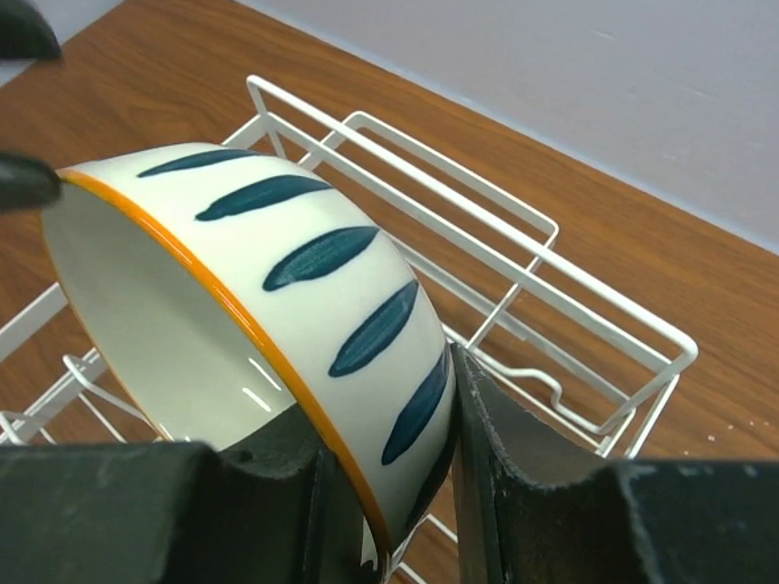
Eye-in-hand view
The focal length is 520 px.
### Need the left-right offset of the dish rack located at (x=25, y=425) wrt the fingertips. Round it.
It's 8 inches left.

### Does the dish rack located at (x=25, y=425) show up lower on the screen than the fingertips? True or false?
True.

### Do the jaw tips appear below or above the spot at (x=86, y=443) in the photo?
In the photo, the jaw tips are above the spot at (x=86, y=443).

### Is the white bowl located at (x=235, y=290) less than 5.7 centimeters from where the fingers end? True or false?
false

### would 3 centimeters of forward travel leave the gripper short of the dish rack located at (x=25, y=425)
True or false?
true

